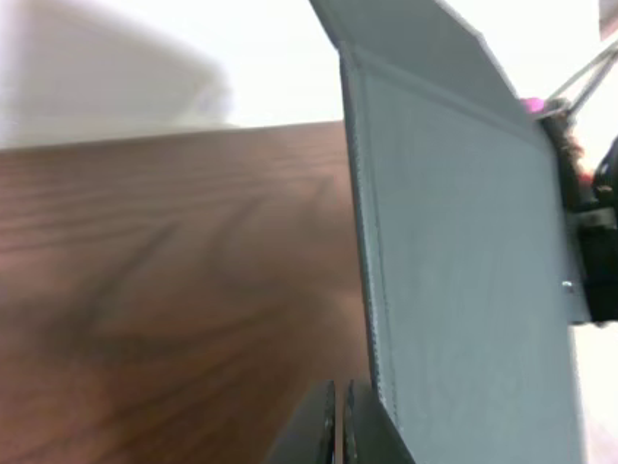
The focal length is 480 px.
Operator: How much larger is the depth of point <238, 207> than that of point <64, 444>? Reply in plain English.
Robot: Behind point <64, 444>, at a greater camera distance, sits point <238, 207>, by 16.0 cm.
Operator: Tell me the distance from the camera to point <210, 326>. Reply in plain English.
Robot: The scene depth at point <210, 326> is 26.3 cm.
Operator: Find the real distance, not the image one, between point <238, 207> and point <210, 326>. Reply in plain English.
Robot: Between point <238, 207> and point <210, 326>, the distance is 10.7 cm.
